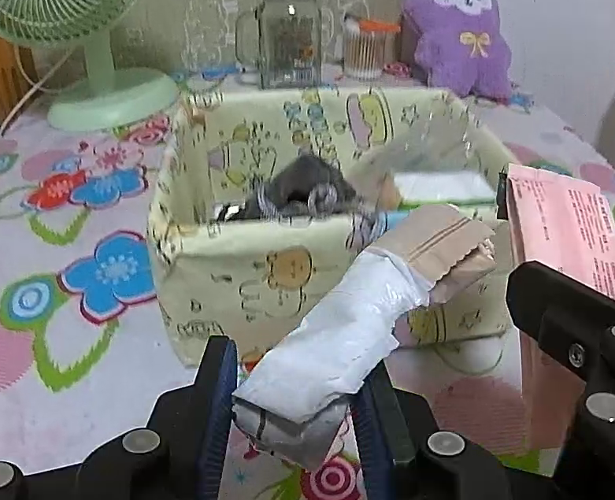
**Question:** Distance from pixel [235, 273] to pixel [406, 272] (m)? Digits only.
**Answer:** 0.101

**Question:** Distance from pixel [109, 68] to pixel [404, 156] (m)? Digits only.
**Answer:** 0.447

**Question:** Distance from pixel [106, 457] to pixel [238, 61] (m)? Digits only.
**Answer:** 0.671

**Question:** How far from the camera would you say pixel [238, 61] is (m)? Digits only.
**Answer:** 0.663

